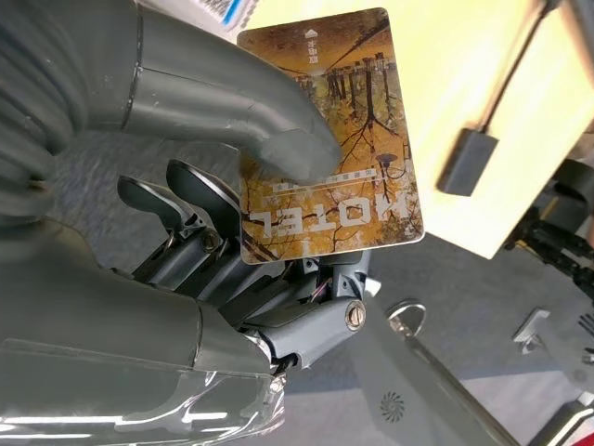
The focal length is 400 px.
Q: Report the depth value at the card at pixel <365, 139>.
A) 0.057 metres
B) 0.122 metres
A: B)
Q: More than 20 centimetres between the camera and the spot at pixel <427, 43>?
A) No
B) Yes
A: B)
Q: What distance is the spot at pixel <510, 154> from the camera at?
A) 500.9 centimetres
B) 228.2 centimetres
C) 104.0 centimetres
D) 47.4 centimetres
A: D)
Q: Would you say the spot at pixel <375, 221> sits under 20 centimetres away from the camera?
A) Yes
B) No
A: A)
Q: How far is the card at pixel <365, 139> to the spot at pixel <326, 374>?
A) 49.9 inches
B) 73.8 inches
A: B)
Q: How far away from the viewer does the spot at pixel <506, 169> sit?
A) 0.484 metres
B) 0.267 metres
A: A)
